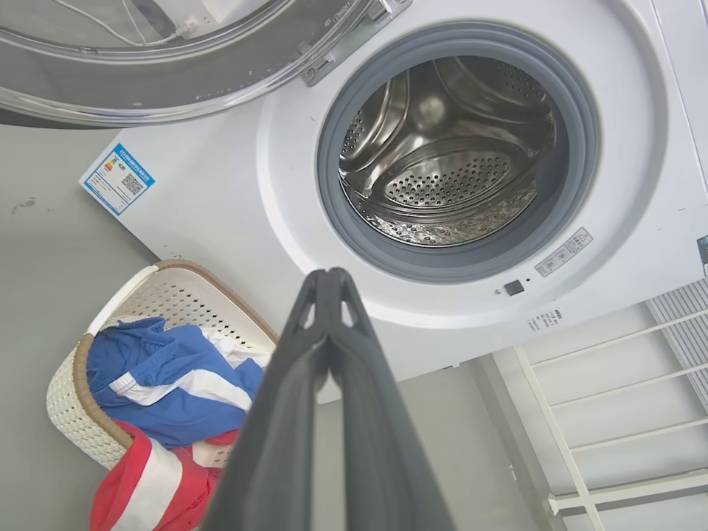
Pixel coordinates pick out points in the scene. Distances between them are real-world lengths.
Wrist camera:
Straight-line distance, the spot at (x=215, y=285) to the spot at (x=655, y=504)? Answer in a sentence.
A straight line from the spot at (x=215, y=285) to the spot at (x=655, y=504) would be 87.6 in long.
What distance is the spot at (x=601, y=64) from the camera at? Answer in a sentence.
In camera coordinates, the spot at (x=601, y=64) has a depth of 14.6 in.
Depth reading at the spot at (x=138, y=244)? Answer in a sentence.
The depth of the spot at (x=138, y=244) is 23.6 in.
depth from camera for the spot at (x=523, y=496)
Answer in a sentence.
Looking through the camera, the spot at (x=523, y=496) is about 63.2 in away.
What distance separates the spot at (x=658, y=169) from the camera? Answer in a sentence.
Along the camera's viewing axis, the spot at (x=658, y=169) is 16.1 in out.
Estimate how far the spot at (x=200, y=141) lies from the spot at (x=138, y=244) in the physical scene. Answer in a sentence.
Going straight from the spot at (x=138, y=244) to the spot at (x=200, y=141) covers 9.9 in.
